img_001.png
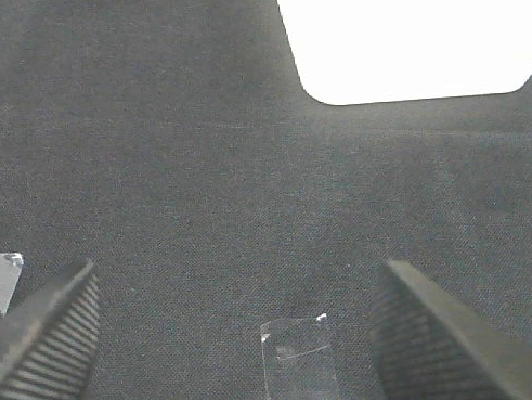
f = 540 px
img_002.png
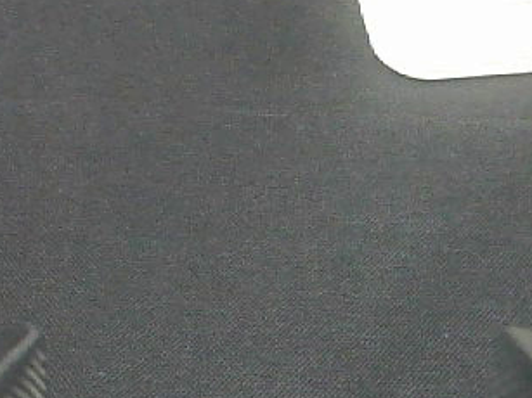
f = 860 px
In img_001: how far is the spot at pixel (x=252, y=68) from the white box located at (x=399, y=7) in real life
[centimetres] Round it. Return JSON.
{"estimate_cm": 17}
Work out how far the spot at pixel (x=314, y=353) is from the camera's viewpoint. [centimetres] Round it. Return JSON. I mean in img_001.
{"estimate_cm": 37}
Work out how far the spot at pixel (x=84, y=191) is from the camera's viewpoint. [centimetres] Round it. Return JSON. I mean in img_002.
{"estimate_cm": 45}
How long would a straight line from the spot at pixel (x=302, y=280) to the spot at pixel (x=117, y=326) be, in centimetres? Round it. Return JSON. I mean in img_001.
{"estimate_cm": 13}
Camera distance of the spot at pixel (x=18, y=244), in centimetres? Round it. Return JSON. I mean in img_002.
{"estimate_cm": 43}
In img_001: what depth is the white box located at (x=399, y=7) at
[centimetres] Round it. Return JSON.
{"estimate_cm": 40}
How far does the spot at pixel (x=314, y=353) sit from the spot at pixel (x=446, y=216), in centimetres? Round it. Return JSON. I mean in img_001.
{"estimate_cm": 16}
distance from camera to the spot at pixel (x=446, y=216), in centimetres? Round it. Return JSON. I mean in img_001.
{"estimate_cm": 44}
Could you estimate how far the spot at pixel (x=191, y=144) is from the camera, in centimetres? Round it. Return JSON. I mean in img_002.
{"estimate_cm": 47}
